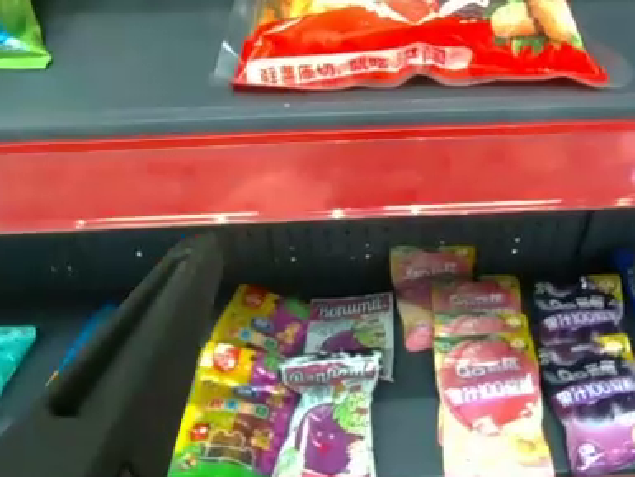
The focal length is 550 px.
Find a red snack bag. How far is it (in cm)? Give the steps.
Position in the image: (353, 27)
Edges: (253, 30), (578, 30)
Size in pixels = 578 − 253 = 325 px
Actual size ≈ 15.1 cm
Depth = focal length × actual size ÷ size in pixels = 550 × 15.1 ÷ 325 = 25.6 cm
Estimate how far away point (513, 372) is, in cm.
58.4
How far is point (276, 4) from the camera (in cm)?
25.4
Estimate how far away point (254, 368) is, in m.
0.609
